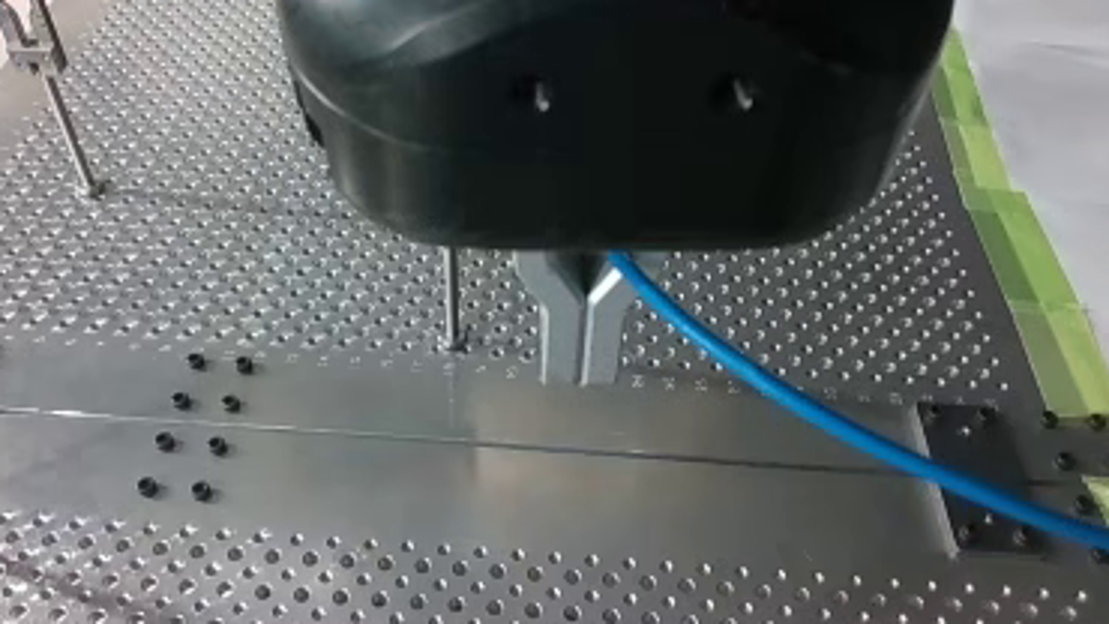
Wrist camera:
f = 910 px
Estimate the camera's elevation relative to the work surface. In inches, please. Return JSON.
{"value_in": 18.1}
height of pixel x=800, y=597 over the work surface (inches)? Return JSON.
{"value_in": 0.0}
